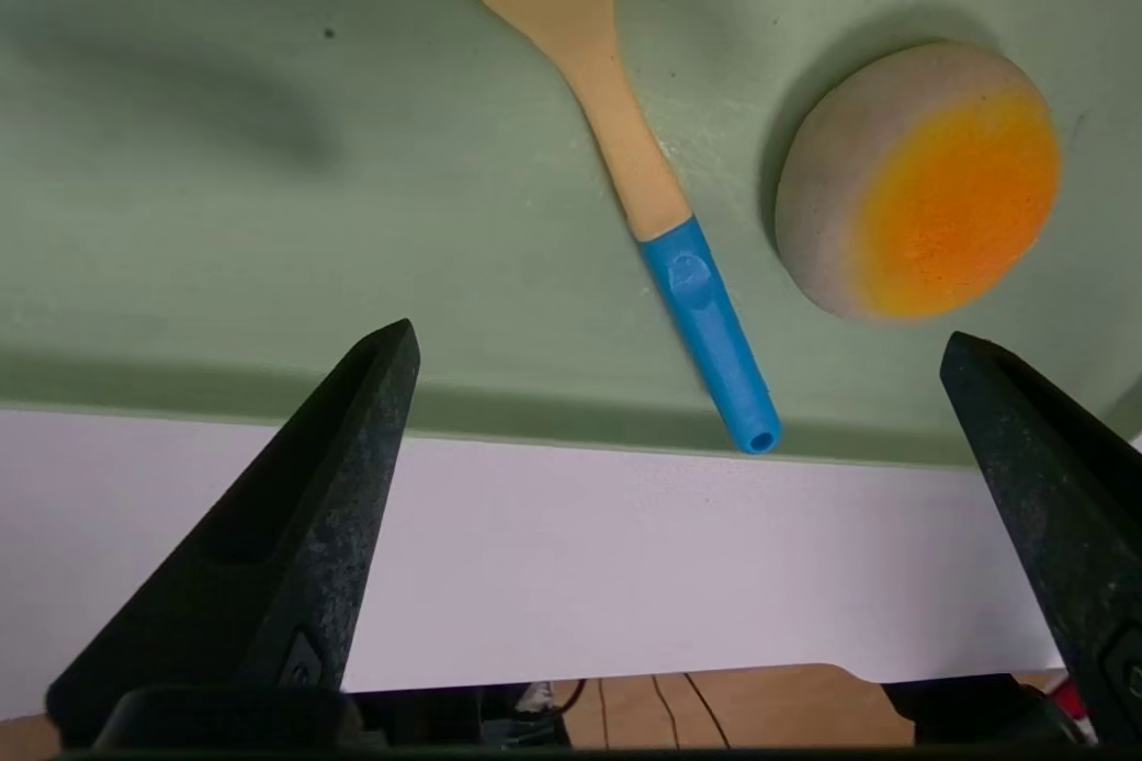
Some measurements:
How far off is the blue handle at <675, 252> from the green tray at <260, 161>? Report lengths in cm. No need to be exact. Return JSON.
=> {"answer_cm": 9}
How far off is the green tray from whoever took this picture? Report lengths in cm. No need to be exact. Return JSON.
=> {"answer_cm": 14}
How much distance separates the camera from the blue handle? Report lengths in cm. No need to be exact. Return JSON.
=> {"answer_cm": 16}
